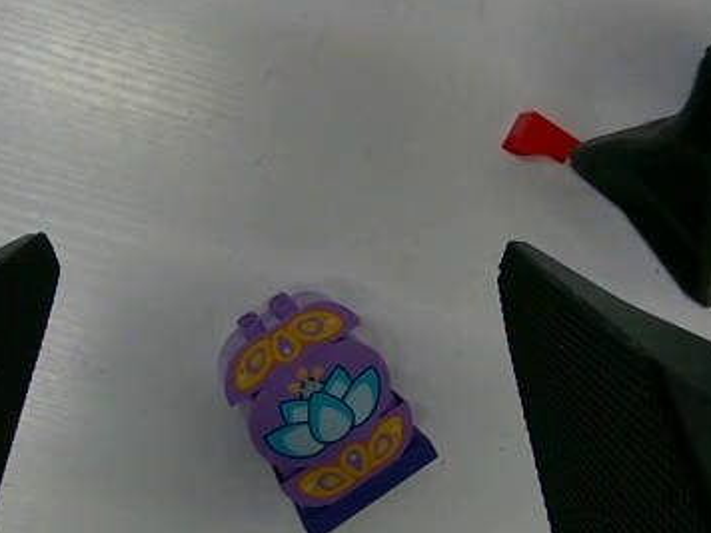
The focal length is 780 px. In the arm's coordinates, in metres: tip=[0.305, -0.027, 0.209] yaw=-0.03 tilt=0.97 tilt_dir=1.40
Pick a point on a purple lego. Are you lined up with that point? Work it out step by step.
Purple lego: at (340, 442)
Going straight down, the gripper lands at: (204, 231)
Offset right in the picture ~ 0.056 m
Offset up in the picture ~ -0.085 m
Picture right, in the arm's axes = (cos(yaw), sin(yaw)) = (cos(-0.03), sin(-0.03)) = (1.000, -0.030)
Picture up, in the arm's axes = (-sin(yaw), cos(yaw)) = (0.030, 1.000)
Move = offset right * picture right + offset up * picture up = 0.056 * (1.000, -0.030) + (-0.085) * (0.030, 1.000) = (0.053, -0.087) m
New position = tip + move = (0.305, -0.027) + (0.053, -0.087) = (0.358, -0.114) m
Distance to move = sqrt(0.053**2 + (-0.087)**2) = 0.102 m
Lined up (within 0.02 m)? 0.102 >= 0.02, so no
